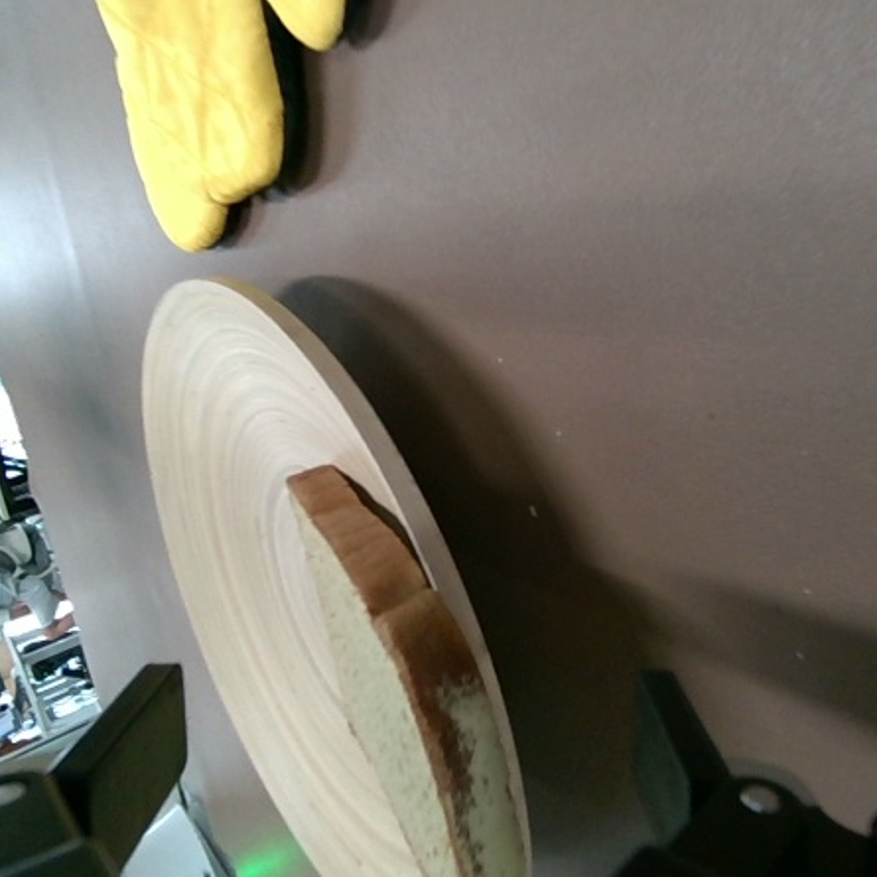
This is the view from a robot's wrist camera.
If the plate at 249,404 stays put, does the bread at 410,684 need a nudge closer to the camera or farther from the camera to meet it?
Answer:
farther
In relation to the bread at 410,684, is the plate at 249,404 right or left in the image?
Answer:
left
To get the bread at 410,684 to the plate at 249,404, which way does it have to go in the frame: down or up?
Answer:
up
